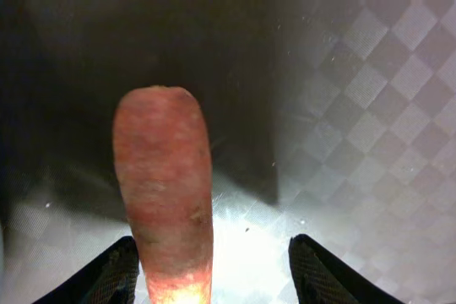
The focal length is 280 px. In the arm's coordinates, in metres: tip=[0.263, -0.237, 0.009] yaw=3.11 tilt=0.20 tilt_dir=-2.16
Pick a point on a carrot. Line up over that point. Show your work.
Carrot: pixel (160, 143)
Where the gripper would land: (208, 224)
Gap right in the image ≈ -0.015 m
Gap up in the image ≈ 0.041 m
Image right, in the arm's axes = (cos(yaw), sin(yaw)) = (cos(3.11), sin(3.11)) = (-1.000, 0.032)
Image up, in the arm's axes = (-sin(yaw), cos(yaw)) = (-0.032, -1.000)
Move = gap right × image right + gap up × image up = -0.015 × (-1.000, 0.032) + 0.041 × (-0.032, -1.000) = (0.014, -0.041) m
Goal = tip + move = (0.263, -0.237) + (0.014, -0.041) = (0.277, -0.278) m
Distance to move = √(0.014² + (-0.041)²) = 0.043 m
Lined up already (within 0.02 m)? 0.043 ≥ 0.02, so no
